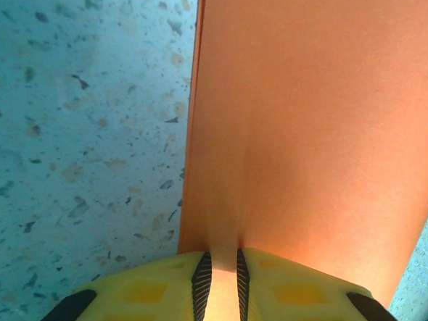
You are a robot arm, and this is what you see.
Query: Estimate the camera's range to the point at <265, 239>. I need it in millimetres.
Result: It's 97 mm away.
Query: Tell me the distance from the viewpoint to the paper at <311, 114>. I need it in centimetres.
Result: Estimated at 8.6 cm.
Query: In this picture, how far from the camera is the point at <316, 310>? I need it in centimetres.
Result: Its depth is about 5.6 cm.
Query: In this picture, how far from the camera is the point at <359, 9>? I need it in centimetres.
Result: The depth is 7.9 cm.
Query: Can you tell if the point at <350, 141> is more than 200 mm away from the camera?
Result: No
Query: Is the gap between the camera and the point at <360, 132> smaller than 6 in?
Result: Yes
